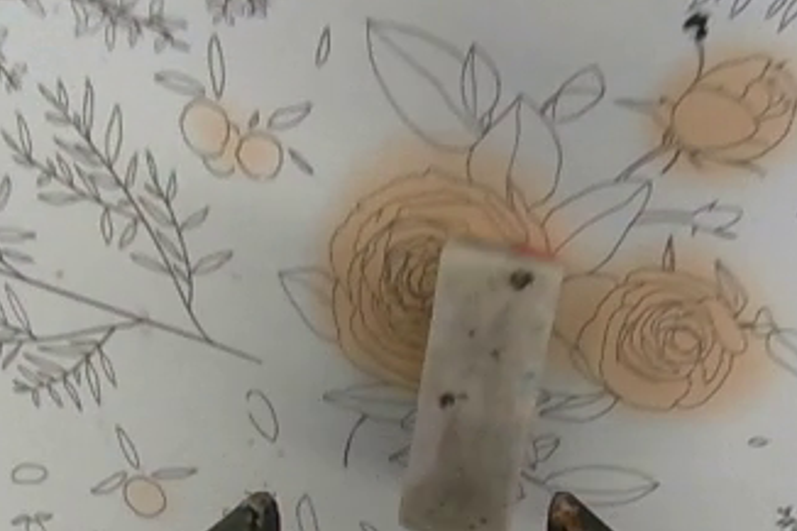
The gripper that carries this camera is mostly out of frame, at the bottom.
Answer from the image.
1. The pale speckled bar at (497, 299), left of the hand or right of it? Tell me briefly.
Right for the pale speckled bar.
